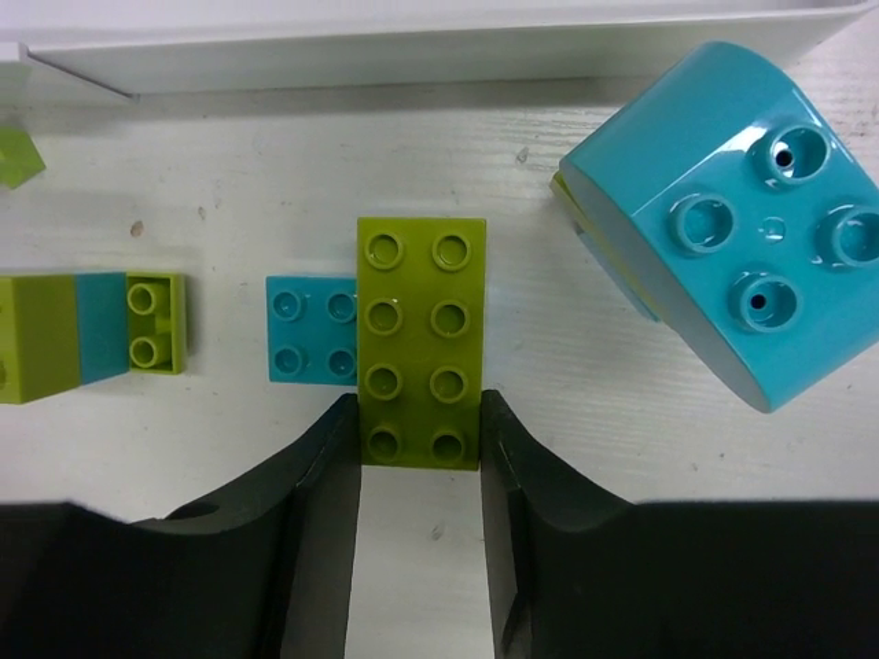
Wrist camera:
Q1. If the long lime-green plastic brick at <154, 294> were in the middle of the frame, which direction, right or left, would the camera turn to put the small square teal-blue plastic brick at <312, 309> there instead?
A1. right

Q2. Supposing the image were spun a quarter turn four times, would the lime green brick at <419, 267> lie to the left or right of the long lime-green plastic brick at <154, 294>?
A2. right

